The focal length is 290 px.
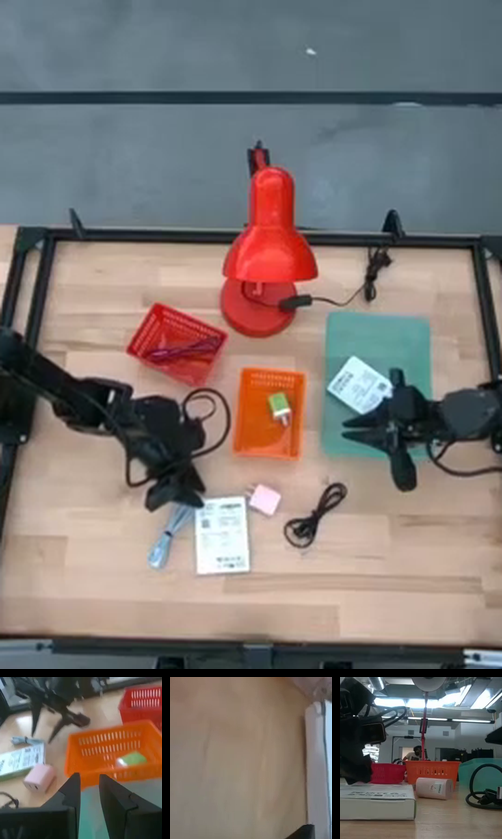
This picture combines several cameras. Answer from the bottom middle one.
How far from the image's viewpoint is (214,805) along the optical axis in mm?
110

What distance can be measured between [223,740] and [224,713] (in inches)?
0.46

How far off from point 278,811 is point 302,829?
2.5 centimetres

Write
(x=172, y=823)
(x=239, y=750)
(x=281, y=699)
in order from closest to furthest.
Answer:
(x=172, y=823)
(x=239, y=750)
(x=281, y=699)

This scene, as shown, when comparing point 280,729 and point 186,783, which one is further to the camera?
point 280,729

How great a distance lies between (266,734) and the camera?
132mm

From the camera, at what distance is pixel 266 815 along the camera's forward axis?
118 mm

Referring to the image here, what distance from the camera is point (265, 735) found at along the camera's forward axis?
0.131 meters

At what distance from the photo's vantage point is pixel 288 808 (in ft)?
0.407

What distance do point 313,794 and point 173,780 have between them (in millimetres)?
57

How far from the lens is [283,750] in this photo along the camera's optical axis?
133mm

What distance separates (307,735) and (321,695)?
0.027m

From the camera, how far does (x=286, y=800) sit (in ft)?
0.409

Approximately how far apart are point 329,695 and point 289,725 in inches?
1.14

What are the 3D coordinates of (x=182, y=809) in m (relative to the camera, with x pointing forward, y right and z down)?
(0.104, -0.022, 0.018)

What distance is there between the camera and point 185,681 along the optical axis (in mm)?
122

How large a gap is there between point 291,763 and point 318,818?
2.8 cm

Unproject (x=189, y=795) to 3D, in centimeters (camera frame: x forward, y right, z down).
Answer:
(10.7, -2.0, 1.3)

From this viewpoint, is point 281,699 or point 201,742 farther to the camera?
point 281,699

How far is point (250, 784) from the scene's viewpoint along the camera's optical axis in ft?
0.392

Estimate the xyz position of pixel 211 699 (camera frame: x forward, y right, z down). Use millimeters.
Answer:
(125, -14, -23)

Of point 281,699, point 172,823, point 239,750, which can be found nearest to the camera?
point 172,823

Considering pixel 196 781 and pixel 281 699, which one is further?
pixel 281 699
